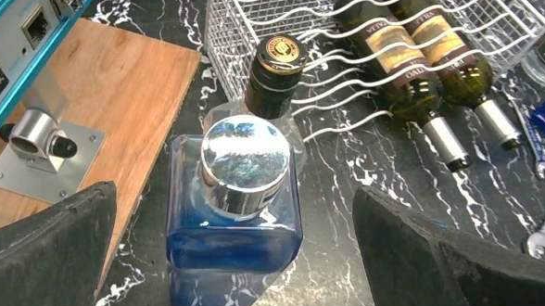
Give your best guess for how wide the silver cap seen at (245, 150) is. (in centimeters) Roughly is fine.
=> ~3 centimeters
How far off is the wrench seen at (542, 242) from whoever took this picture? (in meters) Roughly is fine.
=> ~0.49 meters
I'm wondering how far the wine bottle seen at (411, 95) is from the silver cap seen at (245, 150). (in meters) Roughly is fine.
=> ~0.43 meters
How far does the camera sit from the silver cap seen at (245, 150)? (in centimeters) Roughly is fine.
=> ~15 centimeters
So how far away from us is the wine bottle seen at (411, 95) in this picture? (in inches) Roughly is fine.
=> ~20 inches
